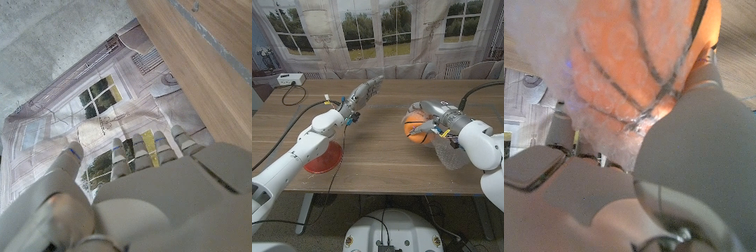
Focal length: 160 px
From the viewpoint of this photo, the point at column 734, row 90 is 572 mm away.
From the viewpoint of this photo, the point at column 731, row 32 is 324 mm away.
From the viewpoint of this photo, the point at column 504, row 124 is 547 mm away.
